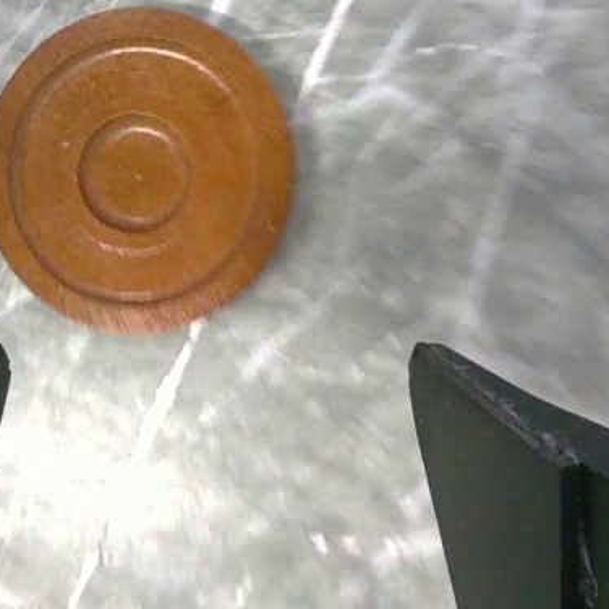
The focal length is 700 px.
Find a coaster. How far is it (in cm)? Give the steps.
Pixel: (138, 149)
Edge pixels: (66, 28), (207, 311)
Apparent span = sqrt((207 - 66)^2 + (311 - 28)^2) = 316 px
Physical span: about 10.8 cm
Depth = focal length * physical span / apparent span = 700 * 10.8 / 316 = 23.9 cm
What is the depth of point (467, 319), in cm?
22.9
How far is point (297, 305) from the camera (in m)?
0.239
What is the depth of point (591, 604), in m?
0.074
